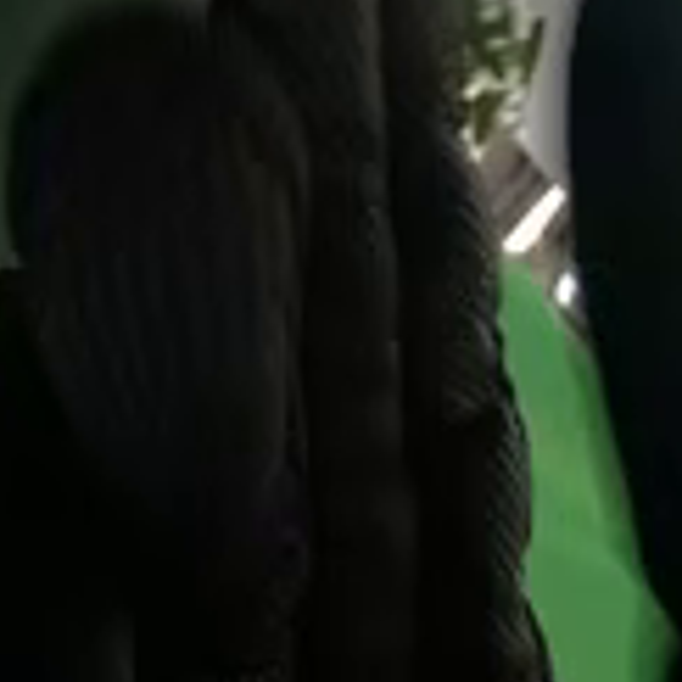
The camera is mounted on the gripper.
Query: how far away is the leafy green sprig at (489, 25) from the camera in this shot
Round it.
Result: Roughly 2.67 meters
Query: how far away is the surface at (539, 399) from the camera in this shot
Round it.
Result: Roughly 1.41 meters
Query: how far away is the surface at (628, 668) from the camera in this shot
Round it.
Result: Roughly 1.45 meters
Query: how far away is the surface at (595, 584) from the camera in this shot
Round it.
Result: Roughly 1.44 meters
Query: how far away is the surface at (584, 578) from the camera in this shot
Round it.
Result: Roughly 1.43 meters
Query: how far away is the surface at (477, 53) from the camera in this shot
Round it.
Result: Roughly 2.71 meters
